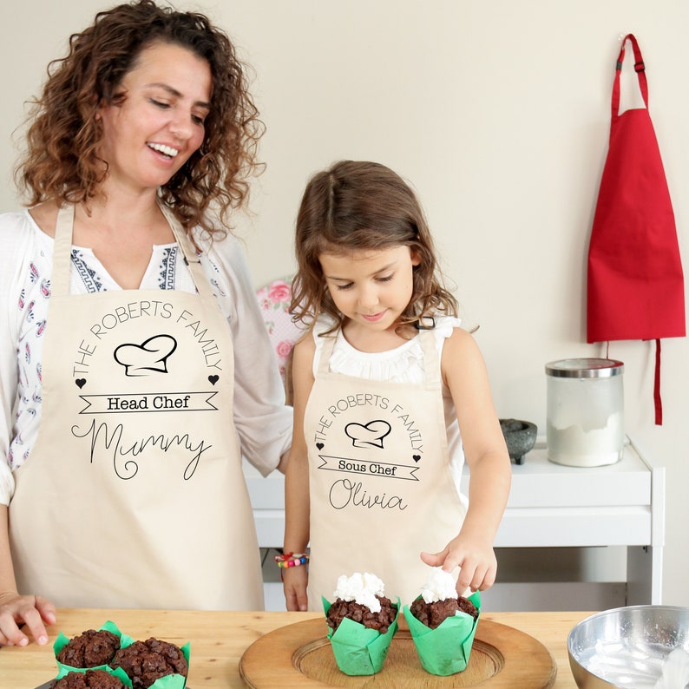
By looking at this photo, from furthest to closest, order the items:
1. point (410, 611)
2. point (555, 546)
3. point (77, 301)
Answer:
point (555, 546), point (77, 301), point (410, 611)

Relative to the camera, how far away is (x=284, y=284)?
282 cm

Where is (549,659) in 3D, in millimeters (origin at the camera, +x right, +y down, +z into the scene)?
(237, 363, 1017)

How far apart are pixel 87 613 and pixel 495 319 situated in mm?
1837

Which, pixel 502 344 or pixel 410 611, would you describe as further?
pixel 502 344

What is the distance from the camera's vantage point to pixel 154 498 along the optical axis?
1.43 metres

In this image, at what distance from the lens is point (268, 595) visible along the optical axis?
274 centimetres

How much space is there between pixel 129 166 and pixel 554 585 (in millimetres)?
2020

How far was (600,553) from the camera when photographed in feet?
9.36

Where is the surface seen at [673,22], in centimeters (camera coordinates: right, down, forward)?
(99, -97, 265)

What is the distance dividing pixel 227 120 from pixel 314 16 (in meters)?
1.28

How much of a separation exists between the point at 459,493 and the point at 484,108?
63.4 inches

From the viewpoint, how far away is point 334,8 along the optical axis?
269 cm

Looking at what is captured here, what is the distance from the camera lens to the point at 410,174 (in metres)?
2.76

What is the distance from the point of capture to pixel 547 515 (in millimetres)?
2432

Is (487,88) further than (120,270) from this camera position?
Yes

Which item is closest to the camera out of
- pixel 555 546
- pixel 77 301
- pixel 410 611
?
pixel 410 611

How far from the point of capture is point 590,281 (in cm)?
271

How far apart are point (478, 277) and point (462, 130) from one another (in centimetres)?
46

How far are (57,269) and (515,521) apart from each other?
1.49 m

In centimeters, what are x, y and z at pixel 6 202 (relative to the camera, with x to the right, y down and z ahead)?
(-108, -46, 283)

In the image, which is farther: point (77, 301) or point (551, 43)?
point (551, 43)

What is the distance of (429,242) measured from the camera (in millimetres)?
1470
